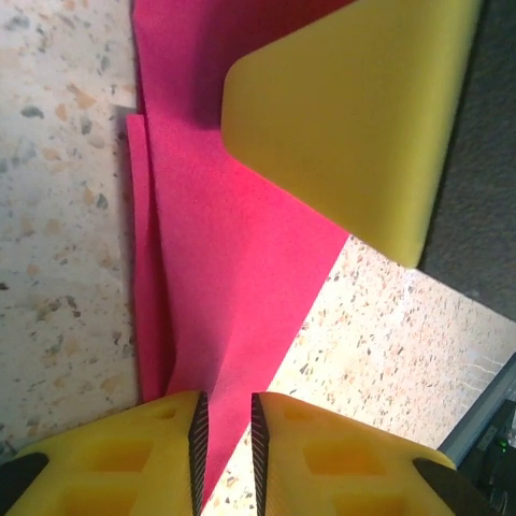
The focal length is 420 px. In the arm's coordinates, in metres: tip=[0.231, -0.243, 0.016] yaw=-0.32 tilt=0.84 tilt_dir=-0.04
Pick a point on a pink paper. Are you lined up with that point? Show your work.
Pink paper: pixel (224, 269)
Going straight down, the gripper lands at: (207, 398)
Offset right in the image: about 0.004 m
Offset up in the image: about 0.031 m
Image right, in the arm's axes = (cos(yaw), sin(yaw)) = (cos(-0.32), sin(-0.32)) = (0.949, -0.315)
Image up, in the arm's axes = (-sin(yaw), cos(yaw)) = (0.315, 0.949)
Move = offset right * image right + offset up * image up = 0.004 * (0.949, -0.315) + 0.031 * (0.315, 0.949) = (0.014, 0.028) m
New position = tip + move = (0.231, -0.243) + (0.014, 0.028) = (0.245, -0.215) m
Length of the move = sqrt(0.014^2 + 0.028^2) = 0.031 m
Lined up (within 0.02 m)? 0.031 >= 0.02, so no
